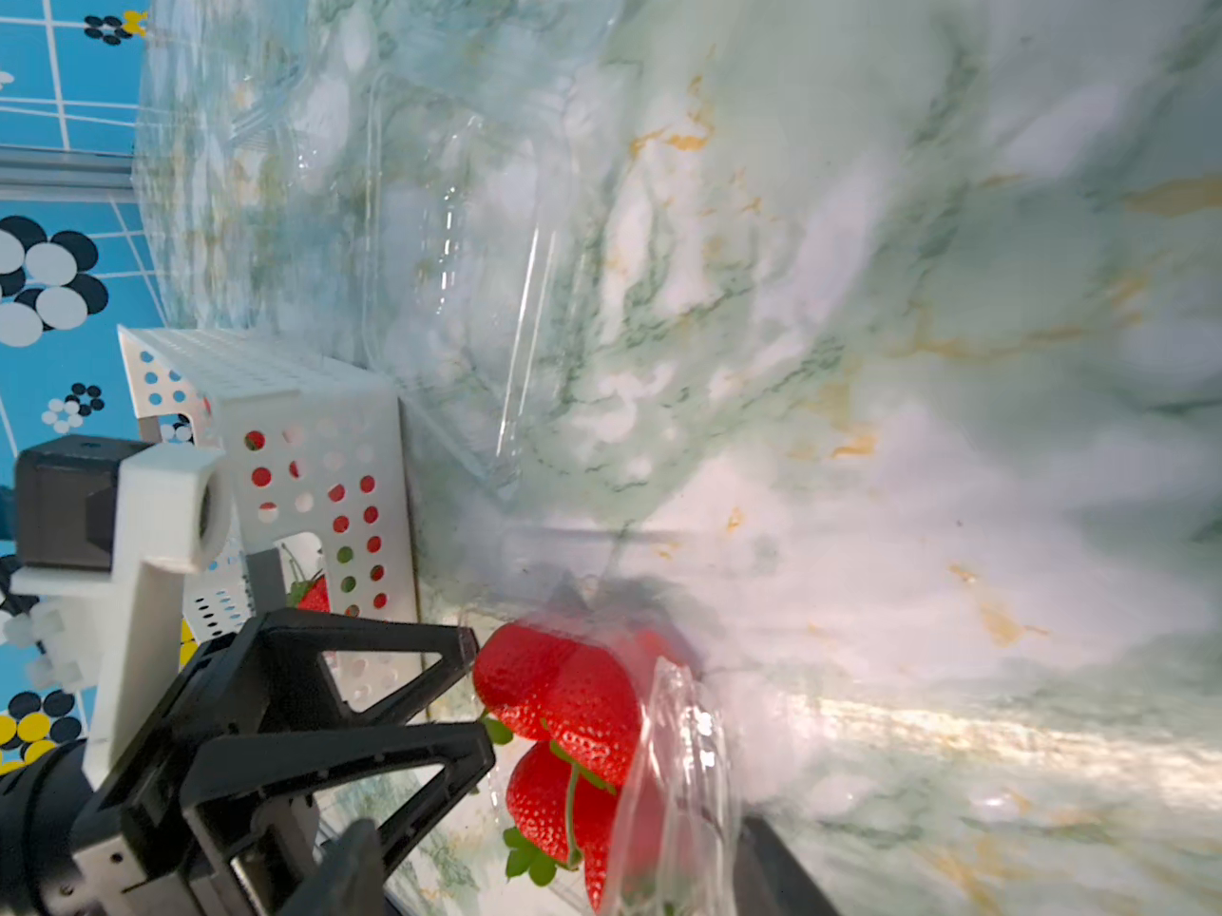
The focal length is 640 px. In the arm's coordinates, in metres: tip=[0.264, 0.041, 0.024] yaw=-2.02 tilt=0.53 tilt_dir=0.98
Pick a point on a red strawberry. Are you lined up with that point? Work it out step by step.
Red strawberry: at (525, 656)
Going straight down, the gripper lands at: (716, 569)
Gap right in the picture: about -0.060 m
Gap up in the picture: about -0.048 m
Picture right, in the arm's axes = (cos(yaw), sin(yaw)) = (cos(-2.02), sin(-2.02)) = (-0.434, -0.901)
Picture up, in the arm's axes = (-sin(yaw), cos(yaw)) = (0.901, -0.434)
Move = gap right * picture right + gap up * picture up = -0.060 * (-0.434, -0.901) + (-0.048) * (0.901, -0.434) = (-0.017, 0.075) m
New position = tip + move = (0.264, 0.041) + (-0.017, 0.075) = (0.247, 0.116) m
Length of the move = sqrt((-0.017)^2 + 0.075^2) = 0.077 m
Lined up (within 0.02 m)? 0.077 >= 0.02, so no
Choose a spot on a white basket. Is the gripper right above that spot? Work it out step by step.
White basket: at (304, 422)
Going straight down, the gripper lands at: (716, 569)
Gap right in the picture: about -0.173 m
Gap up in the picture: about 0.010 m
Picture right, in the arm's axes = (cos(yaw), sin(yaw)) = (cos(-2.02), sin(-2.02)) = (-0.434, -0.901)
Picture up, in the arm's axes = (-sin(yaw), cos(yaw)) = (0.901, -0.434)
Move = gap right * picture right + gap up * picture up = -0.173 * (-0.434, -0.901) + 0.010 * (0.901, -0.434) = (0.084, 0.152) m
New position = tip + move = (0.264, 0.041) + (0.084, 0.152) = (0.348, 0.193) m
Length of the move = sqrt(0.084^2 + 0.152^2) = 0.174 m
Lined up (within 0.02 m)? 0.174 >= 0.02, so no
